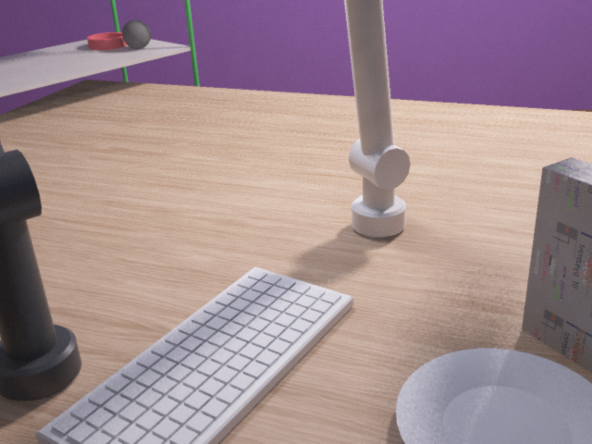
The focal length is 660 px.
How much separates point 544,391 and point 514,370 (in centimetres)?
3.1

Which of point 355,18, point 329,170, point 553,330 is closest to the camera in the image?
point 553,330

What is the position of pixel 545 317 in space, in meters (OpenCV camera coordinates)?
(0.236, 0.091, 0.623)

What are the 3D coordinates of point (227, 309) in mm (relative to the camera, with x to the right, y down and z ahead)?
(-71, 90, 684)

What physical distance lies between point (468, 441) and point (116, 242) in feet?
1.72

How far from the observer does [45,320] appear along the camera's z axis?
0.60 metres

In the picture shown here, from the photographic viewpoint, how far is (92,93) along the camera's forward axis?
1516mm

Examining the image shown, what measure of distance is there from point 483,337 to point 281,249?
0.922ft

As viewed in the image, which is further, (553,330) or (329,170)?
(329,170)

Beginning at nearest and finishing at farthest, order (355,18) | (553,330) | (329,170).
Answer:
(553,330) < (355,18) < (329,170)

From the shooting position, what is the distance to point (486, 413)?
549 mm

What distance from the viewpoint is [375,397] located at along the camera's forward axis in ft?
1.90

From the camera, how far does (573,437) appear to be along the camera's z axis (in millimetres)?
521

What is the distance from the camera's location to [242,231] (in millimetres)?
874

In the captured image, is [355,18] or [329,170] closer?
[355,18]

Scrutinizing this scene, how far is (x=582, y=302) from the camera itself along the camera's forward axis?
0.58m

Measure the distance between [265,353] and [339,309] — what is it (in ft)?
0.34

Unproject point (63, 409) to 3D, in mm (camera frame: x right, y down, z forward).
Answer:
(-205, 165, 588)

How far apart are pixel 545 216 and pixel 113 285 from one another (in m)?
0.48

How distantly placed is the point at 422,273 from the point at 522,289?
0.11 m

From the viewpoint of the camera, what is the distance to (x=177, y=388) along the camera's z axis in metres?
0.58

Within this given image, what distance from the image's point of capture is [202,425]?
538 millimetres
